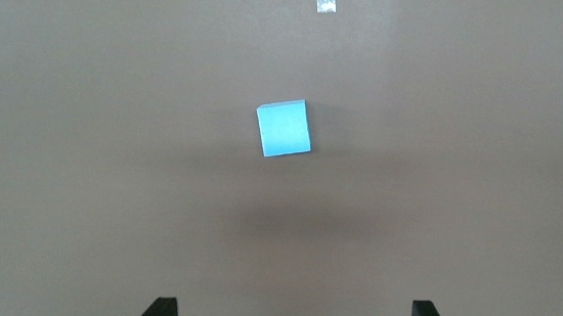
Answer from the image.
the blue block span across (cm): 6.0
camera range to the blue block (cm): 50.4
